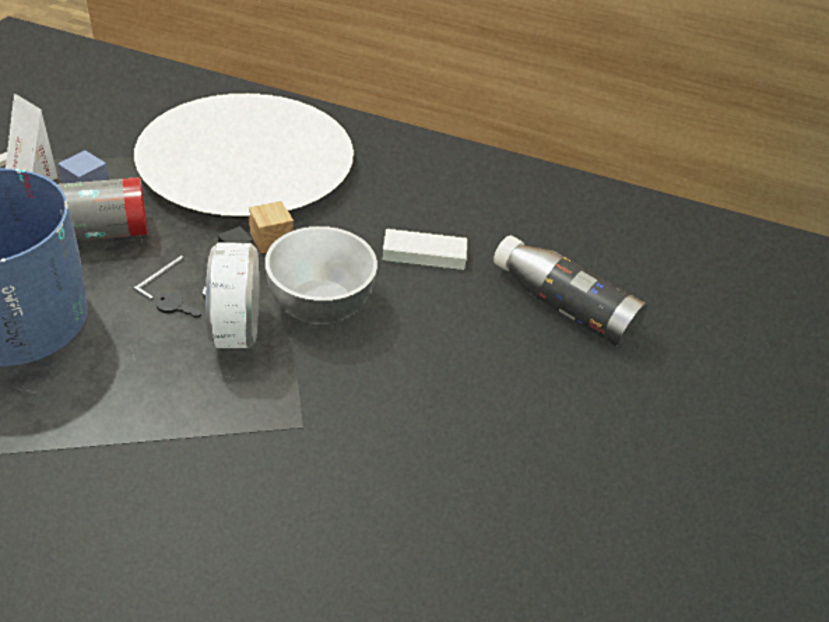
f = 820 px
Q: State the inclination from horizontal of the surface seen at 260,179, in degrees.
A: 0 deg
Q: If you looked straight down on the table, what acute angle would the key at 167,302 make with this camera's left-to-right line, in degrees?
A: 33 deg
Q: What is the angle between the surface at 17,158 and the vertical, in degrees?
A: 22 deg
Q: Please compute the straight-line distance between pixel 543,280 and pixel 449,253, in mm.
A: 95 mm
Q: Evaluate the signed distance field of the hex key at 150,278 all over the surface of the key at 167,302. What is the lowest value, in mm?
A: 5 mm
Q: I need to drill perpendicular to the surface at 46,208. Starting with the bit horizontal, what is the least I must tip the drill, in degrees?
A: 1 deg
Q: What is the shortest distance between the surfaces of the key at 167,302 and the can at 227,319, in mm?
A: 15 mm
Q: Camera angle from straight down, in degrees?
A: 46 deg
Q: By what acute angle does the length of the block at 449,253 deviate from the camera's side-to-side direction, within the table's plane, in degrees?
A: 4 deg
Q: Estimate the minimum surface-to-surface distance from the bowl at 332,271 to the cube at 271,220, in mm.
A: 33 mm
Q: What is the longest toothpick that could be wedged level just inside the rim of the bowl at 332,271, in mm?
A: 89 mm
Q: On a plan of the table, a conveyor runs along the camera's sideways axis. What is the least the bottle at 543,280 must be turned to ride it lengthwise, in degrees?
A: 40 deg
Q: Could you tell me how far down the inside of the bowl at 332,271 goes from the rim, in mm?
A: 46 mm
